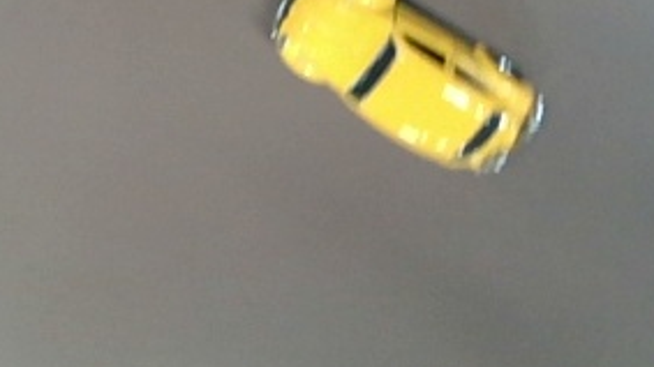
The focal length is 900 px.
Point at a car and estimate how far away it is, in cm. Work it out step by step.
Position in the image: (405, 65)
Opposite edges: (372, 123), (436, 21)
Size in pixels = sqrt((436 - 372)^2 + (123 - 21)^2) = 120 px
Physical size ≈ 4.7 cm
Depth = focal length * physical size / size in pixels = 900 * 4.7 / 120 = 35.2 cm
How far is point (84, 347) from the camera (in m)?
0.47
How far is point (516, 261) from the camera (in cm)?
40.5
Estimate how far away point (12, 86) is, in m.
0.41
